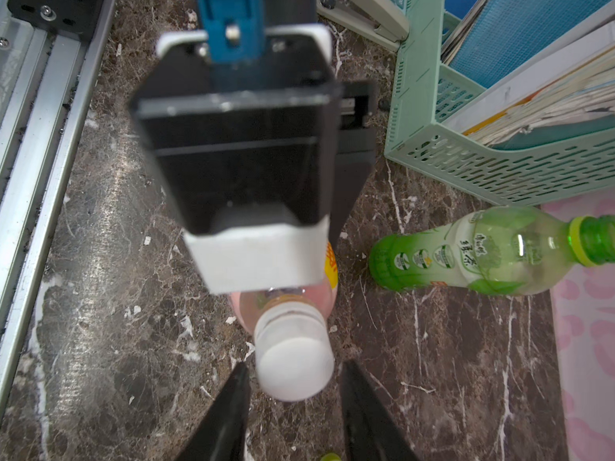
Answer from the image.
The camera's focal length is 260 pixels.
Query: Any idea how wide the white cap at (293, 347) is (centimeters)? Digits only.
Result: 2.7
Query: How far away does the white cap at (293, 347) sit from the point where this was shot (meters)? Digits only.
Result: 0.092
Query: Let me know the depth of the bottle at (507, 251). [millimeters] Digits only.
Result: 190
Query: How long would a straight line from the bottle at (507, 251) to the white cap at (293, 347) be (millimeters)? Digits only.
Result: 184
